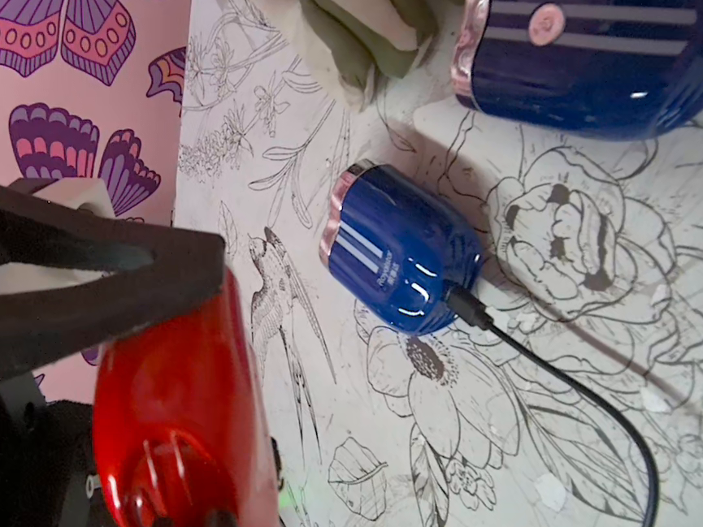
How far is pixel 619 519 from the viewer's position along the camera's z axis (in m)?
0.214

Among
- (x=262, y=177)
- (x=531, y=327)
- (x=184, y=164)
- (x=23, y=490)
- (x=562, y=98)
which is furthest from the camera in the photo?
(x=184, y=164)

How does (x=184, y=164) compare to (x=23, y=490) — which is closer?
(x=23, y=490)

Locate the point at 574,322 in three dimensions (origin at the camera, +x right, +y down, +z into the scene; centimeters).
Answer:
(7.0, 1.8, 21.8)

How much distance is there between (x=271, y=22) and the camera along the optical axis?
0.339m

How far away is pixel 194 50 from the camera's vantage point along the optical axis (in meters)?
0.445

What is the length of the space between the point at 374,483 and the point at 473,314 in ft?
0.427

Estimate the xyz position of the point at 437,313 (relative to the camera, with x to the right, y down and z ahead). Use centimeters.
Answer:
(3.0, 1.8, 23.6)

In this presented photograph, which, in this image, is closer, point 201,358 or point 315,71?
point 201,358

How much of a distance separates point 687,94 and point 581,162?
1.74 inches

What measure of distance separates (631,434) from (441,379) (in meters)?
0.086

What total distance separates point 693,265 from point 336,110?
0.173 m

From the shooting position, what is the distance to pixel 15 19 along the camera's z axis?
1.425ft

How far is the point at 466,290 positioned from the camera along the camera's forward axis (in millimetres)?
232

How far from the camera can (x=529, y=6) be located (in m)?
0.177

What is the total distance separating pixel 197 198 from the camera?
1.546 feet

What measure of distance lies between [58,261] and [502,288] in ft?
0.559

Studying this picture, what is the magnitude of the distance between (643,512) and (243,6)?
0.335 meters

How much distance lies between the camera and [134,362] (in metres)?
0.098

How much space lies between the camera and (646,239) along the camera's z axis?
0.196m

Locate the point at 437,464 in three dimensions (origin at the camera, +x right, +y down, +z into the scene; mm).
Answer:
(34, 84, 274)

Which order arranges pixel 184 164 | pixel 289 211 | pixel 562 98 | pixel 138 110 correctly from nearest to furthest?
pixel 562 98 → pixel 289 211 → pixel 184 164 → pixel 138 110

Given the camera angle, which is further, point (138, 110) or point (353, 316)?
point (138, 110)
